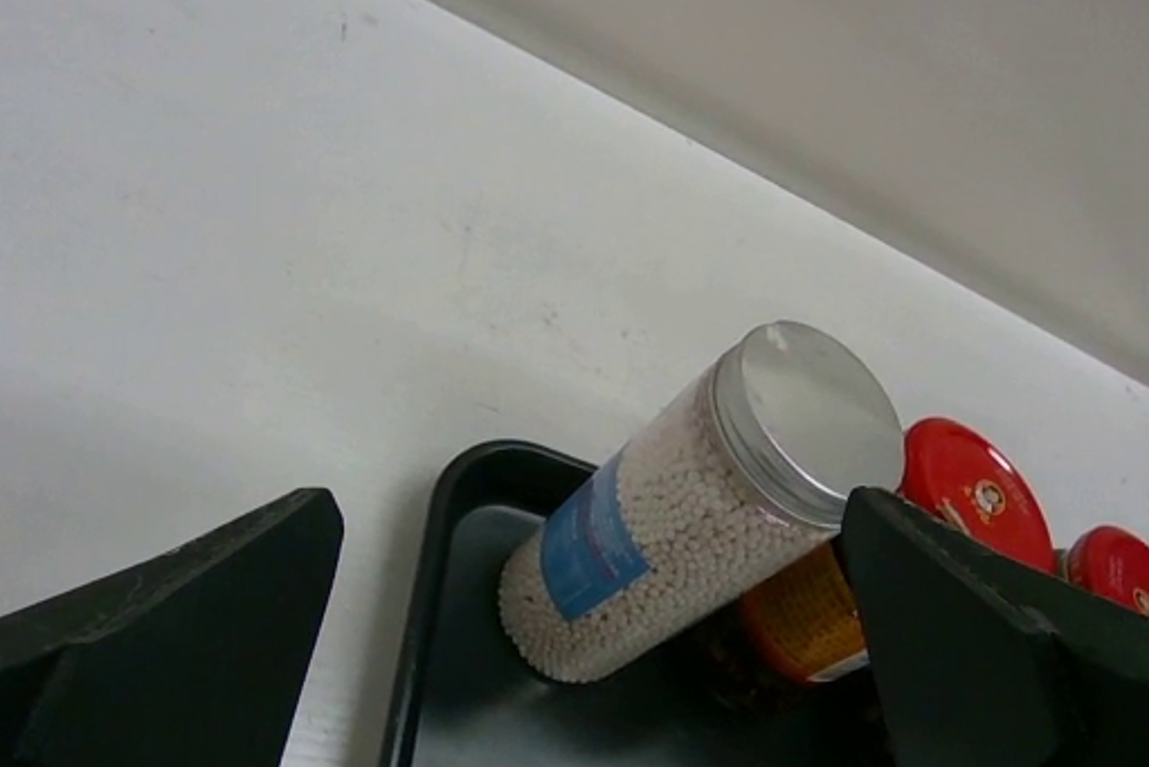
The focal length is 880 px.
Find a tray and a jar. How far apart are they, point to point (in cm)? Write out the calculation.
Tray: at (493, 752), depth ≈ 29.2 cm
Jar: at (734, 482), depth ≈ 22.7 cm
Gap in the image plane ≈ 11.9 cm
Depth gap = 29.2 - 22.7 = 6.5 cm
Distance = √(gap in the image plane² + depth gap²) = √(11.9² + 6.5²) = 13.6 cm
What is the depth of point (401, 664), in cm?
26.8
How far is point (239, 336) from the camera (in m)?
0.325
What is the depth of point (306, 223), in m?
0.370
